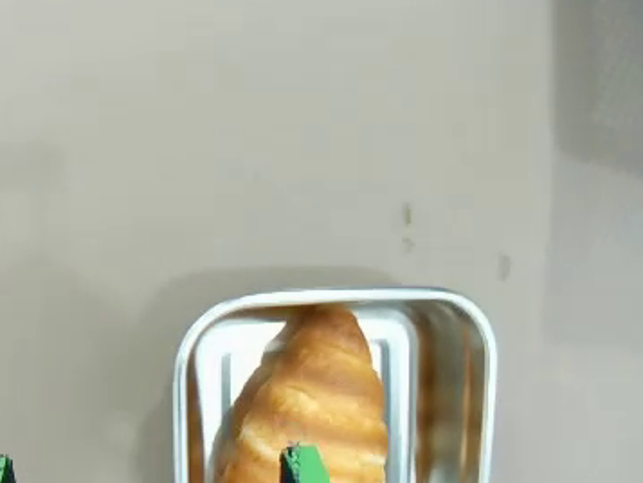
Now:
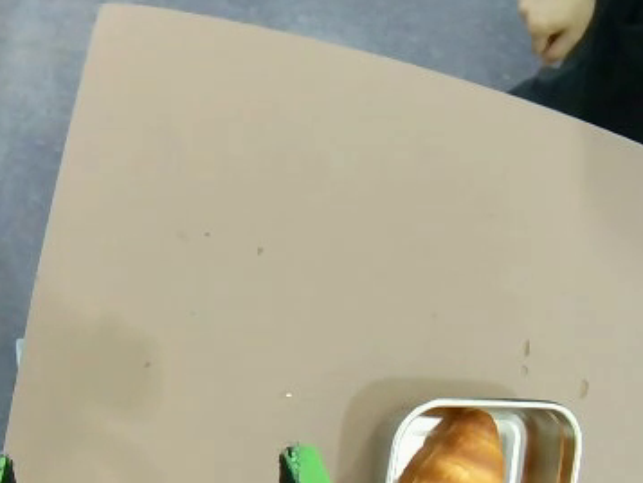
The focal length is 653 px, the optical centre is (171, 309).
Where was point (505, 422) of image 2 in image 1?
[380, 321]
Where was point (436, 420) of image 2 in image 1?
[276, 326]
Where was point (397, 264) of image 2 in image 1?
[202, 112]
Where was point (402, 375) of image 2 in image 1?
[225, 266]
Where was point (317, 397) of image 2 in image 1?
[104, 307]
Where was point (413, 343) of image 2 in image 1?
[236, 219]
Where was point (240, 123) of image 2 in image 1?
out of view
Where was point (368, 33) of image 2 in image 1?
out of view
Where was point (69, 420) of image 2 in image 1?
out of view
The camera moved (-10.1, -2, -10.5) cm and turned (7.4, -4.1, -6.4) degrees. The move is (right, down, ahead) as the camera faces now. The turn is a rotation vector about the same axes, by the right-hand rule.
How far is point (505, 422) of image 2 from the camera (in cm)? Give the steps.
In image 1: (380, 321)
Lens distortion: too large to triangulate
Depth ≈ 38.9 cm
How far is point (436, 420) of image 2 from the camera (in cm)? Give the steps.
In image 1: (276, 326)
Lens distortion: too large to triangulate
Depth ≈ 38.8 cm
